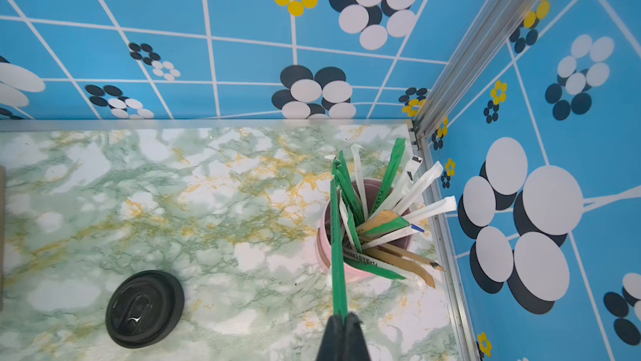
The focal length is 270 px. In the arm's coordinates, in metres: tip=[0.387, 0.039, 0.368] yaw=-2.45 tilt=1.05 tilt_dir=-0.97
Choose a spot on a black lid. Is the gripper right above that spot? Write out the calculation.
Black lid: pixel (144, 312)
Spot straight below the gripper: (334, 331)
Offset right in the picture ≈ -0.204 m
Offset up in the picture ≈ 0.043 m
Picture right, in the arm's axes = (cos(yaw), sin(yaw)) = (cos(-2.45), sin(-2.45)) = (-0.770, -0.638)
Picture up, in the arm's axes = (-sin(yaw), cos(yaw)) = (0.638, -0.770)
Move = offset right · picture right + offset up · picture up = -0.204 · (-0.770, -0.638) + 0.043 · (0.638, -0.770) = (0.185, 0.097) m
Goal = tip + move = (0.387, 0.039) + (0.185, 0.097) = (0.572, 0.136) m
Distance to move = √(0.185² + 0.097²) = 0.209 m
Lined up (within 0.02 m)? 0.209 ≥ 0.02, so no
